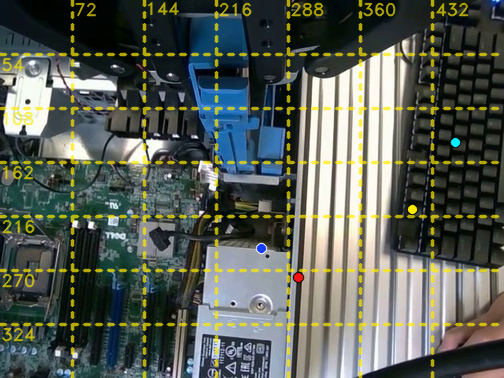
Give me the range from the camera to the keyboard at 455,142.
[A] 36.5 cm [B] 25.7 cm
A
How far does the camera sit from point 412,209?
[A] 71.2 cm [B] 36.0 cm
B
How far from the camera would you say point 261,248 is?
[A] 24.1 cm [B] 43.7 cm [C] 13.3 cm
A
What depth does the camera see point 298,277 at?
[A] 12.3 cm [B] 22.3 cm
B
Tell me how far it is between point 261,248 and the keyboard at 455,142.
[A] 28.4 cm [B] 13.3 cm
A
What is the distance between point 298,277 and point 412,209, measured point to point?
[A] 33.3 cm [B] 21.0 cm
B
